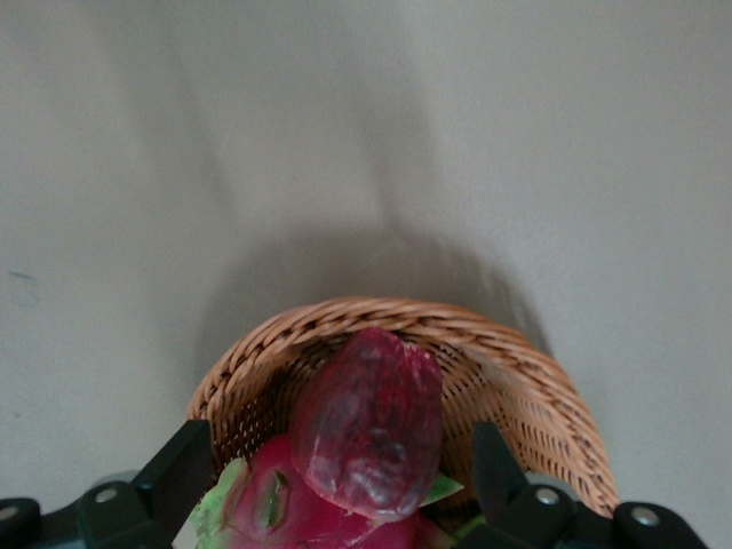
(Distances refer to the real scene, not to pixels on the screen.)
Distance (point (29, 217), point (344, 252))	202 millimetres
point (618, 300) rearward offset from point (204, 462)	126 millimetres
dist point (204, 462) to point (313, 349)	133 millimetres
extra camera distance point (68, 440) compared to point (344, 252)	66 millimetres
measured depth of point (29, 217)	279 millimetres
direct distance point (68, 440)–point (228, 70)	301 millimetres
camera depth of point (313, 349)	274 millimetres
